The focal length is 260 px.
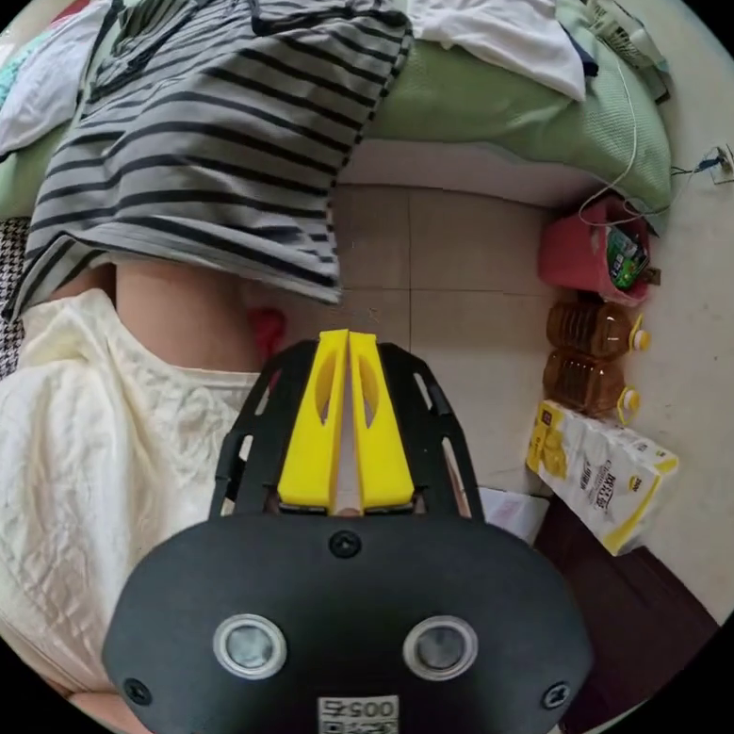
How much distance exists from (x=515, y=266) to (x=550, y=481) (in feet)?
2.360

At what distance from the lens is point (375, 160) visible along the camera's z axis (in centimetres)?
46.3

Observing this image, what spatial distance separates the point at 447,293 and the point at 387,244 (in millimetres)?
212

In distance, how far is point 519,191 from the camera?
55.7 cm

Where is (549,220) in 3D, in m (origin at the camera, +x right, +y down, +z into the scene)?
(0.602, -0.457, 0.650)

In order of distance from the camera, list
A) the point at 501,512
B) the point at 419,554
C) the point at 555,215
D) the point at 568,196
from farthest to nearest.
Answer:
the point at 501,512
the point at 555,215
the point at 568,196
the point at 419,554

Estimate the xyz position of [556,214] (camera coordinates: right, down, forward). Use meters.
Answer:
(0.636, -0.486, 0.644)

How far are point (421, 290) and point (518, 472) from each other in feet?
2.637

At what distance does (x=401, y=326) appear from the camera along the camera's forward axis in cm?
70.8

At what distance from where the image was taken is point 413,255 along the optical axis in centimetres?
65.9

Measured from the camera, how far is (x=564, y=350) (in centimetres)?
70.8

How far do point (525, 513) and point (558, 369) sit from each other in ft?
2.346

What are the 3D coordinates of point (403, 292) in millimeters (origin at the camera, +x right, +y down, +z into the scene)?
(100, -199, 684)

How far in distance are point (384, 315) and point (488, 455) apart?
0.622 m

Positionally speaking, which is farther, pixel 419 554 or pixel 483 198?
pixel 483 198

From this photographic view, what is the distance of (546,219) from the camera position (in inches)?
25.51

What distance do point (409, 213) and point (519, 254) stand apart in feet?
1.193

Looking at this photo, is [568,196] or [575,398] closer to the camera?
[568,196]

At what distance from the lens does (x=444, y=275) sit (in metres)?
0.679

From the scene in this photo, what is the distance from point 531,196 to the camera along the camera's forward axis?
0.568 metres

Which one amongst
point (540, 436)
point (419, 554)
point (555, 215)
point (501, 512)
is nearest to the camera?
point (419, 554)

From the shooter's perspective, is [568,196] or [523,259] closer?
[568,196]

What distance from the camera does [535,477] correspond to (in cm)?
92.4
